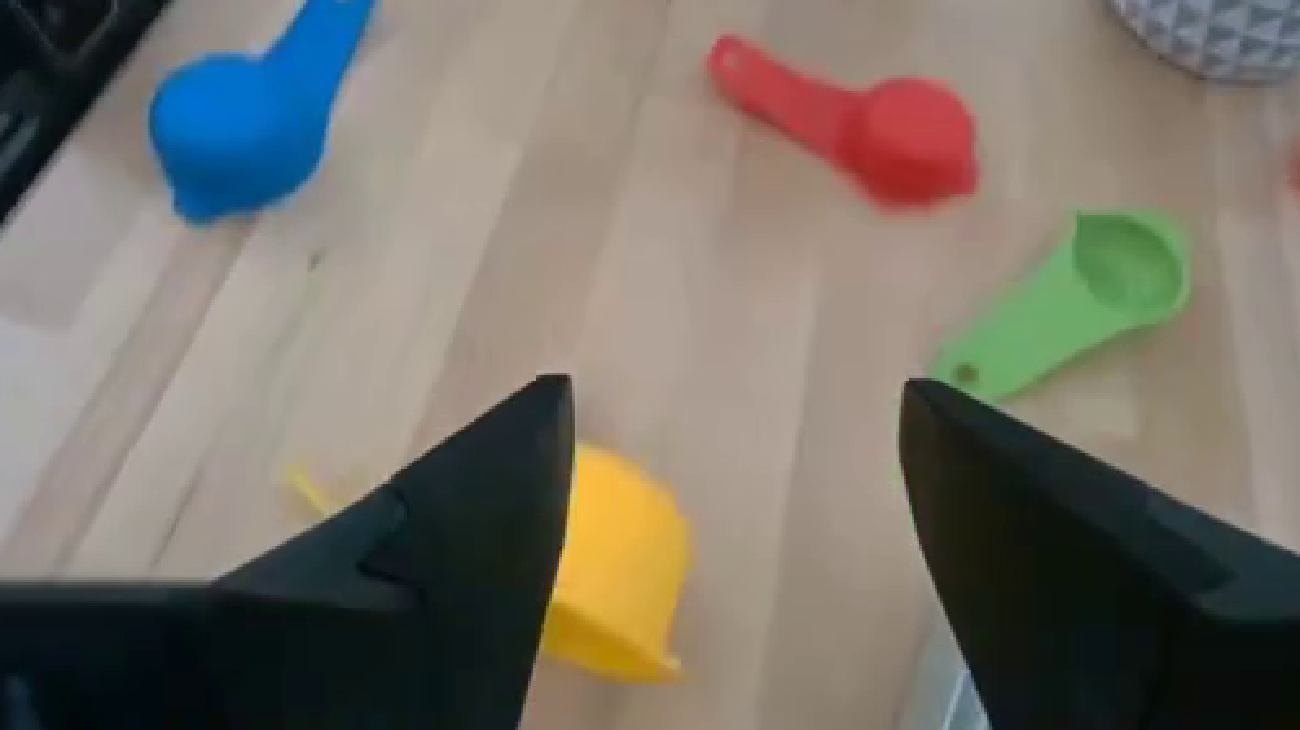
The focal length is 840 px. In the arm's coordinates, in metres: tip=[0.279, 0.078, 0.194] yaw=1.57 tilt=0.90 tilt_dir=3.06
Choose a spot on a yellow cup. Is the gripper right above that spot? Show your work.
Yellow cup: pixel (622, 565)
Going straight down, the gripper lands at: (650, 597)
Offset right in the image ≈ -0.008 m
Offset up in the image ≈ 0.007 m
Image right, in the arm's axes = (cos(yaw), sin(yaw)) = (cos(1.57), sin(1.57)) = (0.001, 1.000)
Image up, in the arm's axes = (-sin(yaw), cos(yaw)) = (-1.000, 0.001)
Move = offset right · image right + offset up · image up = -0.008 · (0.001, 1.000) + 0.007 · (-1.000, 0.001) = (-0.007, -0.008) m
New position = tip + move = (0.279, 0.078) + (-0.007, -0.008) = (0.272, 0.070) m
Length of the move = √((-0.007)² + (-0.008)²) = 0.011 m
Lined up (within 0.02 m)? 0.011 < 0.02, so yes
